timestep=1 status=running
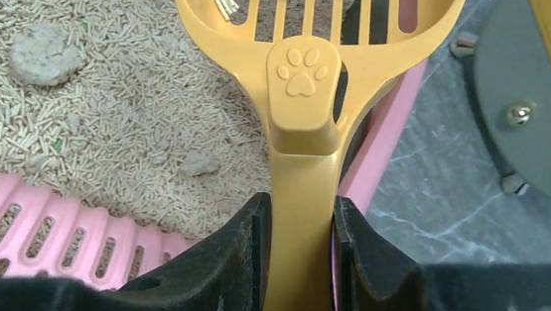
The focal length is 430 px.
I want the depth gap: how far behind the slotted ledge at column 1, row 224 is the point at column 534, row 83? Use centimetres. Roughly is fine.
Roughly 18 cm farther from the camera.
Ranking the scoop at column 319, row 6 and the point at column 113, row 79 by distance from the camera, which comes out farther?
The point at column 113, row 79 is the more distant one.
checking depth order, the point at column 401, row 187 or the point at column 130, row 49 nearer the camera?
the point at column 130, row 49
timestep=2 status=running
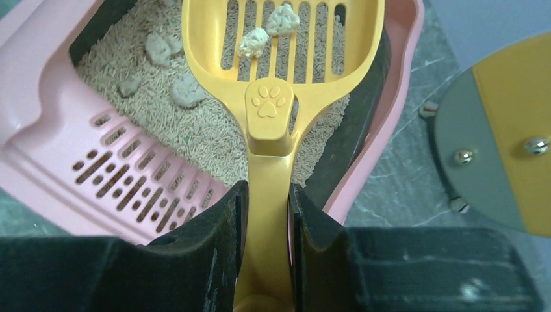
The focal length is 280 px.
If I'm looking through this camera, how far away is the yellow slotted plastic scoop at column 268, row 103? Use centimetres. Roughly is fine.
Depth: 11 cm.
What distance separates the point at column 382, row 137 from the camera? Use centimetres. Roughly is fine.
Its depth is about 24 cm.
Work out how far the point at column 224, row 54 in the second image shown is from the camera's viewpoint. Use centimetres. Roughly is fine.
17 cm or so.
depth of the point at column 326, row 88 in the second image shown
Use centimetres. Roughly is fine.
I'd say 13 cm.
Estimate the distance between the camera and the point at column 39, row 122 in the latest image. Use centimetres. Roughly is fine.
Maybe 15 cm.
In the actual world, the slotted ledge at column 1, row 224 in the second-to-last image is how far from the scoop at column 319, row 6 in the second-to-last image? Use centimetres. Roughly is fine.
They're about 14 cm apart.
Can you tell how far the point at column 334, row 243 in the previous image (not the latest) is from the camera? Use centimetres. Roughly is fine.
About 11 cm.
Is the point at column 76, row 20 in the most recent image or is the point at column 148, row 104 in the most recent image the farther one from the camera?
The point at column 148, row 104 in the most recent image, by depth.
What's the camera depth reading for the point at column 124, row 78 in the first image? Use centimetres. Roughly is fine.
Around 25 cm.
